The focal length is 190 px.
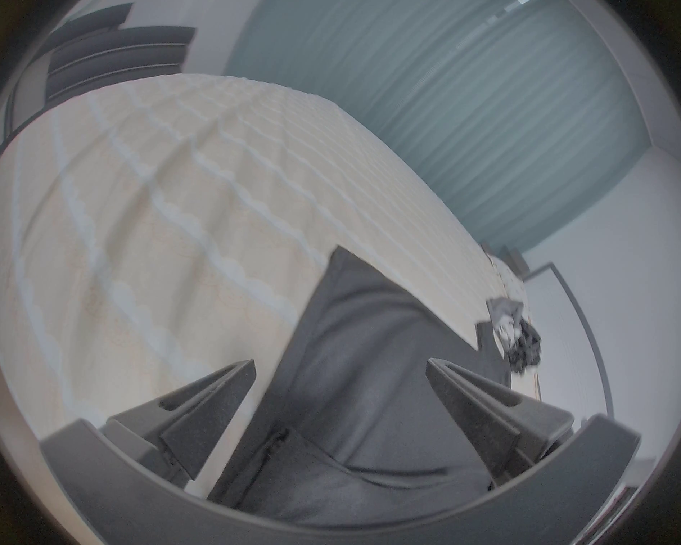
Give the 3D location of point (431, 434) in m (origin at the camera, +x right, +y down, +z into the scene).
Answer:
(0.110, 0.195, 0.167)

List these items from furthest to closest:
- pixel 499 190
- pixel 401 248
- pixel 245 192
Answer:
1. pixel 499 190
2. pixel 401 248
3. pixel 245 192

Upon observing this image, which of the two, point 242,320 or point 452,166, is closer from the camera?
point 242,320

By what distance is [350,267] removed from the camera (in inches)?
8.30

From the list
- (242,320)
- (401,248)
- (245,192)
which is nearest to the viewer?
(242,320)

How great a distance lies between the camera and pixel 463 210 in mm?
1347

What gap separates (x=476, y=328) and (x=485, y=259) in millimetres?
977

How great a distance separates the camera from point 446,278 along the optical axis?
412mm

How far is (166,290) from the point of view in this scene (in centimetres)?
10.0

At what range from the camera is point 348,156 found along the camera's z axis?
17.36 inches

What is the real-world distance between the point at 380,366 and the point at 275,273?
0.138 metres

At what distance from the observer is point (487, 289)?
684mm

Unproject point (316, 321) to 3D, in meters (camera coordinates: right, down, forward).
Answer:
(-0.021, 0.044, 0.161)

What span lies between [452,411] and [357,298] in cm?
14.5

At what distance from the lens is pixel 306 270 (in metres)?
0.186

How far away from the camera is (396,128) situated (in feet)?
3.686

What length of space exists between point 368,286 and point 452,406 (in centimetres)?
16.0

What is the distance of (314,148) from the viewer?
348 millimetres

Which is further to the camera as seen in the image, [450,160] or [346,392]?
[450,160]

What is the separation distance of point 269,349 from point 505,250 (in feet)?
6.941

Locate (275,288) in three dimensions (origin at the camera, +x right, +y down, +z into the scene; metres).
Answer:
(-0.056, 0.014, 0.155)

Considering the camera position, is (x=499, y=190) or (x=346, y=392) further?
(x=499, y=190)

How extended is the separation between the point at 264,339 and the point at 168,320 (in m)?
0.069
